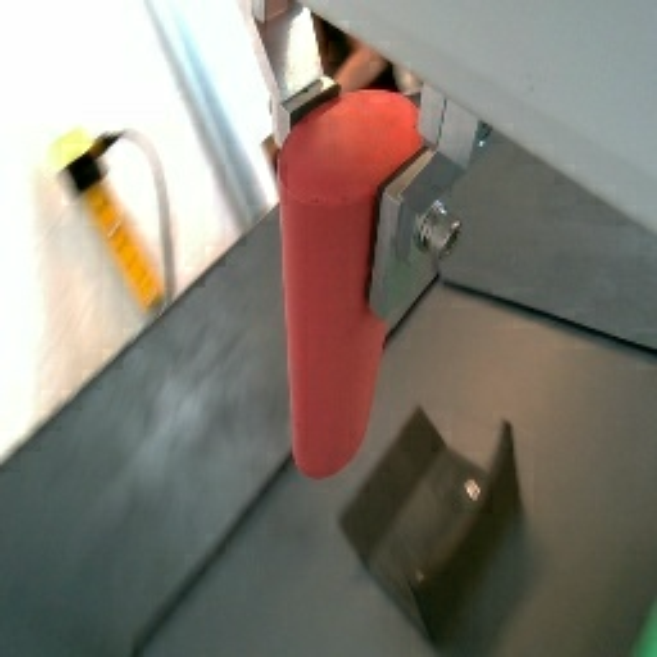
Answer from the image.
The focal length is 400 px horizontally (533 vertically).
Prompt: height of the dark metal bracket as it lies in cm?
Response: 6.8 centimeters

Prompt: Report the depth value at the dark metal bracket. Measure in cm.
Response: 36.0 centimeters

